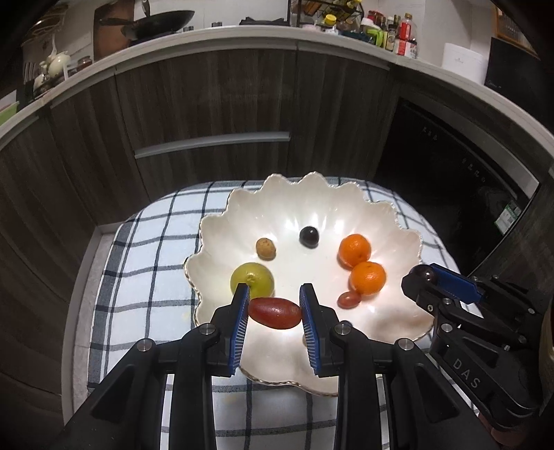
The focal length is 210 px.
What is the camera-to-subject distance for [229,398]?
0.560 ft

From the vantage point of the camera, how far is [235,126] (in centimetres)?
65.3

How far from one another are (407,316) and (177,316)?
0.271 metres

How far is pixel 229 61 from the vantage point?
1.544 feet

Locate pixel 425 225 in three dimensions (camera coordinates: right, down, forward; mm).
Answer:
(305, -22, 350)

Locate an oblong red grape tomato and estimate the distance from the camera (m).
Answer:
(275, 312), 0.106 m

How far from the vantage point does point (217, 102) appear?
573 mm

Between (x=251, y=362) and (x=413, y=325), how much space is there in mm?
171

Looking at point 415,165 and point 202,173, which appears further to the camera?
point 202,173

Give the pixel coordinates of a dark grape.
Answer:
(309, 236)

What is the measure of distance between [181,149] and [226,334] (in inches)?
29.73

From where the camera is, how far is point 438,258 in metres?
0.290

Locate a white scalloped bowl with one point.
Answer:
(398, 221)

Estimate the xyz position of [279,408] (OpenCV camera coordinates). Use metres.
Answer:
(0.006, 0.178, 0.166)

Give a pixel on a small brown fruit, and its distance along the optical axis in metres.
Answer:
[265, 249], 0.271 metres

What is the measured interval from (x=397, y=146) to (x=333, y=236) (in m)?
0.629

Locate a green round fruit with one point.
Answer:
(252, 280)

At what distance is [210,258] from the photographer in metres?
0.235

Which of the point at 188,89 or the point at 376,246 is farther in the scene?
the point at 188,89

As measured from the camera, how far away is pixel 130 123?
0.535 metres

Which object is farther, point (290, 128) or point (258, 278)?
point (290, 128)

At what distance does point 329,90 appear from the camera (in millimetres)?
589

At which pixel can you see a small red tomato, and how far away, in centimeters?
(349, 299), 23.2 centimeters
